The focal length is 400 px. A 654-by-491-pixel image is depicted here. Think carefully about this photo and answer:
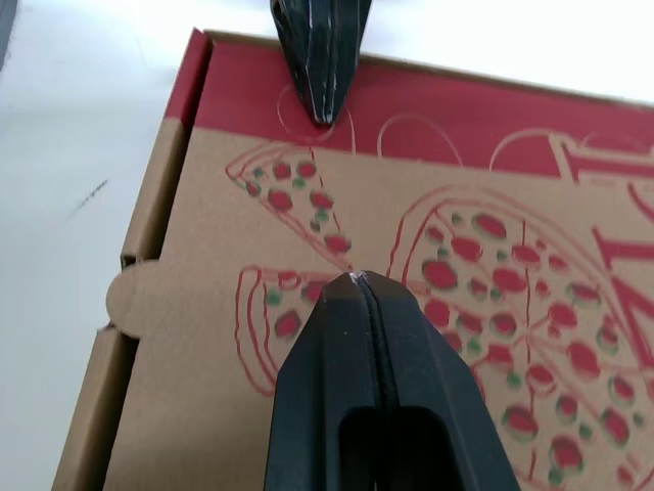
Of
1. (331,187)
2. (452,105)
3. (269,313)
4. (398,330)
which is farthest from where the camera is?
(452,105)

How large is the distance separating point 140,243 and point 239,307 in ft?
0.107

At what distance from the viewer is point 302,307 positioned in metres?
0.106

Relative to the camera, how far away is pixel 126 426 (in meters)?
0.086

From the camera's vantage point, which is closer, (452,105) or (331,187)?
(331,187)

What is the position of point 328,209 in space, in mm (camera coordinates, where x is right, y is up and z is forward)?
(0, 11, 123)

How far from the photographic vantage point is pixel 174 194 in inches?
4.74

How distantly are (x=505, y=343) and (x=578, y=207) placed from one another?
0.064 m

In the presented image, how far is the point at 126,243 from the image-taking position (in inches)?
4.35

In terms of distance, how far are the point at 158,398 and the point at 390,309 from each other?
5.6cm

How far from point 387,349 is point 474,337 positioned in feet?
0.180

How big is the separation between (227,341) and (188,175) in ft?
0.172

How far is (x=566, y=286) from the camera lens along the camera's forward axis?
0.405 feet

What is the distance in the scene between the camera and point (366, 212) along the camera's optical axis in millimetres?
125

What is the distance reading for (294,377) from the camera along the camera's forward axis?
6.6 cm

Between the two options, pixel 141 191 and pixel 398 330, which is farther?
pixel 141 191

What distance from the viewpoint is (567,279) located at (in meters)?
0.125

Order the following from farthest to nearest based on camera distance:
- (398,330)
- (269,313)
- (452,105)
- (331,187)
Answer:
(452,105)
(331,187)
(269,313)
(398,330)

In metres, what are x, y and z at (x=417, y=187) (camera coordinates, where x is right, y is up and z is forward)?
(0.030, 0.019, 0.134)

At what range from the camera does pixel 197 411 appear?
90 mm

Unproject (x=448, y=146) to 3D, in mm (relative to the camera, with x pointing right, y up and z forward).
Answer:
(44, 36, 146)

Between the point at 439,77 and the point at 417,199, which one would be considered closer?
the point at 417,199

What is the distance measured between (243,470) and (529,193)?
0.124m
